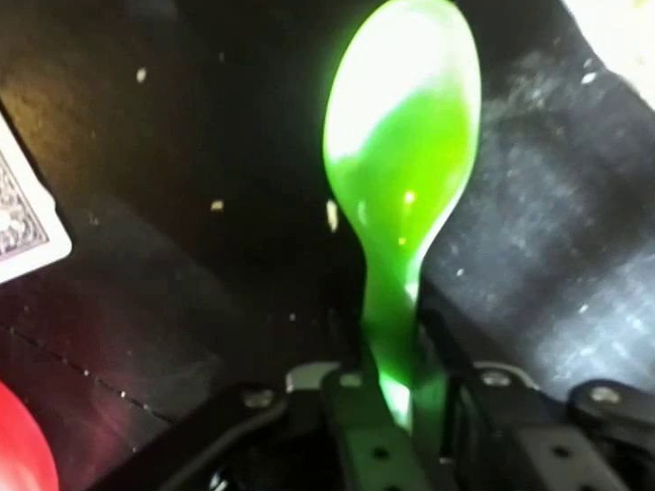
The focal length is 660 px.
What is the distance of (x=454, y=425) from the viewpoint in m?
0.14

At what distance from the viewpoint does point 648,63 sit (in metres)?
0.16

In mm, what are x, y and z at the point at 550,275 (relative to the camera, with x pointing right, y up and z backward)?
(59, -8, -180)

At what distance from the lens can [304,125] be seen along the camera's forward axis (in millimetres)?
163

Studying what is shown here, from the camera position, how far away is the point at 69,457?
0.19 m

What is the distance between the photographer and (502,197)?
172mm

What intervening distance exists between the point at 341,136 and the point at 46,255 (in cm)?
8.5

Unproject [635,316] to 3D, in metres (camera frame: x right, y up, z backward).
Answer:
(0.083, -0.020, -0.186)

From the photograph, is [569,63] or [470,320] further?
[470,320]

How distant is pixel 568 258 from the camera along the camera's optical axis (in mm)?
179

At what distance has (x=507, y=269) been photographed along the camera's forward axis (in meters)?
0.18

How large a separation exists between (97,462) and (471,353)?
0.385 ft

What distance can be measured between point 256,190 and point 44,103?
56 millimetres

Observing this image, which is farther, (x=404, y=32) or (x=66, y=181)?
(x=66, y=181)

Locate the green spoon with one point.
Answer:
(411,130)

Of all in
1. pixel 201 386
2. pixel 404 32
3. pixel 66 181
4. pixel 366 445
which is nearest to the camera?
pixel 366 445

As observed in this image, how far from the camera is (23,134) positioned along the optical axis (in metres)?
0.16
